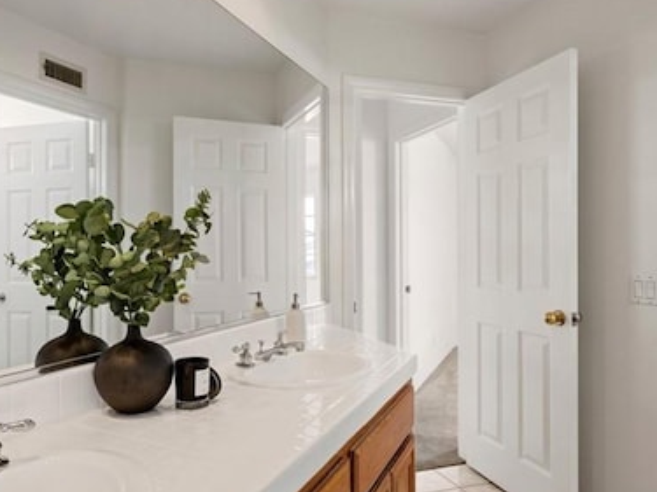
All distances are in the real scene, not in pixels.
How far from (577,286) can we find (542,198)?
41 centimetres

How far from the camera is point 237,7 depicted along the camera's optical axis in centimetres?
171

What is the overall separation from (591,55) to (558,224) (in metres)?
0.78

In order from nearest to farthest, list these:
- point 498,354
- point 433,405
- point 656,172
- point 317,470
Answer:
1. point 317,470
2. point 656,172
3. point 498,354
4. point 433,405

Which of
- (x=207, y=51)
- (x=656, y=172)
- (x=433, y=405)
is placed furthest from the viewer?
(x=433, y=405)

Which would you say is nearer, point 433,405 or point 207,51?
point 207,51

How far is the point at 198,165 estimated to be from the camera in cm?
153

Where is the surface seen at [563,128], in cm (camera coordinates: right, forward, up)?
(98, 216, 50)

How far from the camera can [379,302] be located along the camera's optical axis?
402 cm

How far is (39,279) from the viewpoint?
987 mm

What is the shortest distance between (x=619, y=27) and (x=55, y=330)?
239 cm

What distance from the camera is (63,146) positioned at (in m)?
1.06

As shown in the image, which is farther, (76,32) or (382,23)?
(382,23)

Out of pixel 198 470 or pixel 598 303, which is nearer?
pixel 198 470

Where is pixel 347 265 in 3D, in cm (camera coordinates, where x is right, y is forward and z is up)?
(9, 251, -10)

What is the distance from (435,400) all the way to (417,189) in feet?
5.65

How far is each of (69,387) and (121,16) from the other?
0.93 metres

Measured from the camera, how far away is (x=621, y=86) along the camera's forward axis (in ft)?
7.05

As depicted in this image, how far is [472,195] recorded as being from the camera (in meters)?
2.75

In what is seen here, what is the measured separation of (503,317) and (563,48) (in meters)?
1.31

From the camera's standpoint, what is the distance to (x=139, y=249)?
1078 millimetres

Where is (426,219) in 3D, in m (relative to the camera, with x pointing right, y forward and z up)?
(0.86, 4.51, 0.24)

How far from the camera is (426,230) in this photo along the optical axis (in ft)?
14.8
